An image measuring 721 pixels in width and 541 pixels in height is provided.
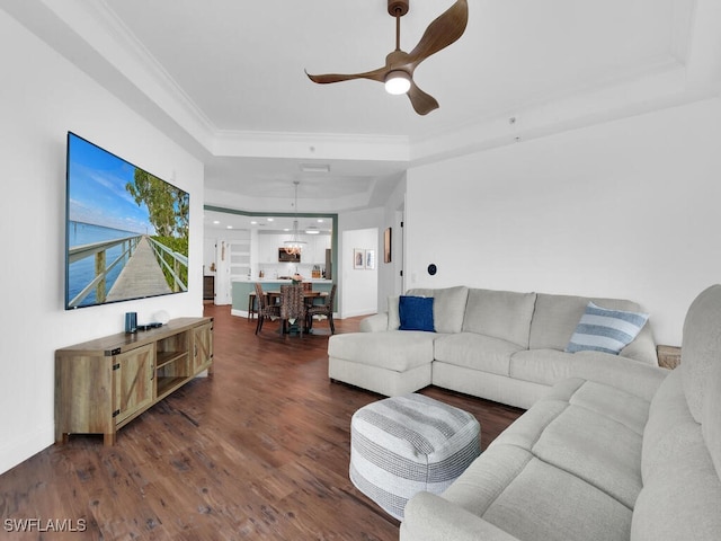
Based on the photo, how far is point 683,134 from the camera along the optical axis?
3.03 m

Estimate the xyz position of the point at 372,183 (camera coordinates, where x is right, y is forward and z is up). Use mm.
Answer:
(205, 6078, 1509)

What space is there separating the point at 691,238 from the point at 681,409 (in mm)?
2639

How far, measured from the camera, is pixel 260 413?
2846 millimetres

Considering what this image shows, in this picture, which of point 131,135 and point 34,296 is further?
point 131,135

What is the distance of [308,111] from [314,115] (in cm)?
12

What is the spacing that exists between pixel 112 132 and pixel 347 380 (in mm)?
2966

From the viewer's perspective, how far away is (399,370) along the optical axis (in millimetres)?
3129

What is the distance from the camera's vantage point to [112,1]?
220 cm

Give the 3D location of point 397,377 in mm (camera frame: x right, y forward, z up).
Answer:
(326, 3135, -949)

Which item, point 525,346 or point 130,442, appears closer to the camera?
point 130,442

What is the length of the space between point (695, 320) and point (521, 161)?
10.2 feet

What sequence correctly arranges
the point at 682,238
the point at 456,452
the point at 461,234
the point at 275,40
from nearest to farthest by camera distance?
the point at 456,452 → the point at 275,40 → the point at 682,238 → the point at 461,234

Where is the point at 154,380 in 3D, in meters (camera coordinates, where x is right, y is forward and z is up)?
(-1.62, 2.77, -0.87)

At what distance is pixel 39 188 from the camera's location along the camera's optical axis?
221cm

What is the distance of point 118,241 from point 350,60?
2339 millimetres

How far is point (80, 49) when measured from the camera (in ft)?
7.52

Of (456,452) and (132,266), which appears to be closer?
(456,452)

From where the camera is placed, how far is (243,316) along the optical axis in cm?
848

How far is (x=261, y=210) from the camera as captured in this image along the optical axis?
8102 mm

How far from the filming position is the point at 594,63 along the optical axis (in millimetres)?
2834

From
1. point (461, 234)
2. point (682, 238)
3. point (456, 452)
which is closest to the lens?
point (456, 452)

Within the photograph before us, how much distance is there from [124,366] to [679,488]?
2.85 meters
